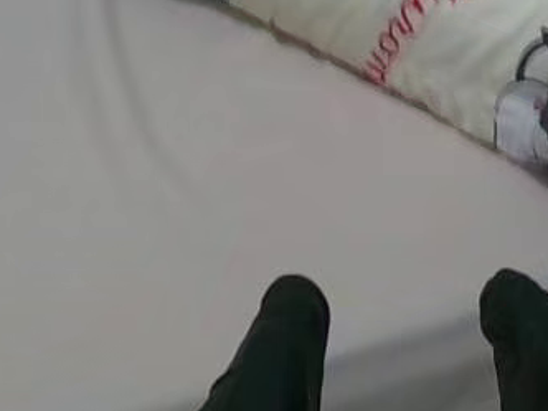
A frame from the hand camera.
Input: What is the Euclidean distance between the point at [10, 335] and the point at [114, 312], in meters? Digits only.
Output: 0.059
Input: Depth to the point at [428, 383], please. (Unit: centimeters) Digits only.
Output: 45.7
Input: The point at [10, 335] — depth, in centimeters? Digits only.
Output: 41.6
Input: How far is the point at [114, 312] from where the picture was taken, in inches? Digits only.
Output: 16.8
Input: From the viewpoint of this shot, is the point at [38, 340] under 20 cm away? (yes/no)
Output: No
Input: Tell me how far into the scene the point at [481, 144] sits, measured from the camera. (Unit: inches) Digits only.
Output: 20.8
